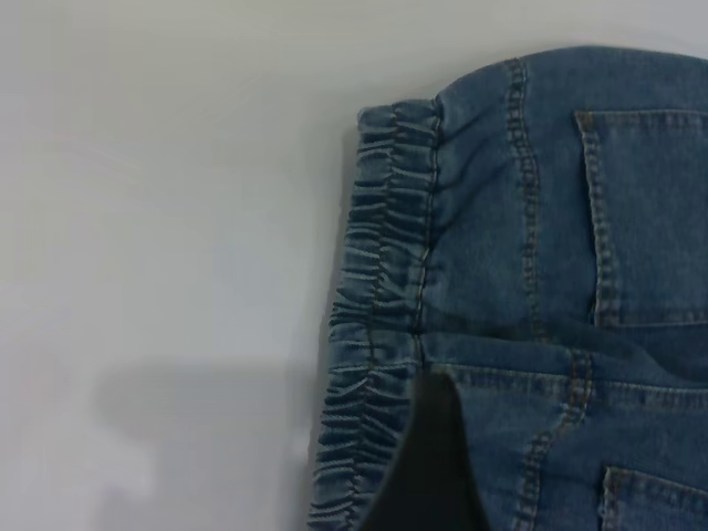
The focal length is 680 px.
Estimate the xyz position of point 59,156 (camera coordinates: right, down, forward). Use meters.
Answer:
(-0.141, -0.055, 0.320)

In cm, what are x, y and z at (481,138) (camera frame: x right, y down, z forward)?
(6.2, -6.9, 34.8)

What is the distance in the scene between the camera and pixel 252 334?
321mm

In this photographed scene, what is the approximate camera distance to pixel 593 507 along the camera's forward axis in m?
0.331

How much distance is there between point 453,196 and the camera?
338 millimetres

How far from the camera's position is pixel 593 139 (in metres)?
0.373

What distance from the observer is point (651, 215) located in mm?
374

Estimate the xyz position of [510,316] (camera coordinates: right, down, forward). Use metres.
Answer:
(0.072, 0.021, 0.328)

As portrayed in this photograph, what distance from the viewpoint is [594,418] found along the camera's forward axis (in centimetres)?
30.9

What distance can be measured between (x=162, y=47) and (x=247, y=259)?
11.6 cm

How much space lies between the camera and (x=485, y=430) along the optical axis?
0.307 m

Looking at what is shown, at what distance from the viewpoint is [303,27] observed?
361mm

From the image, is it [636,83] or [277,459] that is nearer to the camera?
[277,459]

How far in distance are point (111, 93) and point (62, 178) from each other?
0.159 feet

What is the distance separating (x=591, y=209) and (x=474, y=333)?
4.06 inches

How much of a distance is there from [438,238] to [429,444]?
237 millimetres

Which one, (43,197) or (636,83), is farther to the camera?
(636,83)

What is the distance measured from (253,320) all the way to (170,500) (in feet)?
0.285

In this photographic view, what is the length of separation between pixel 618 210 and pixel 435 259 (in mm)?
114

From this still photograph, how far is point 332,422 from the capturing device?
0.301 m
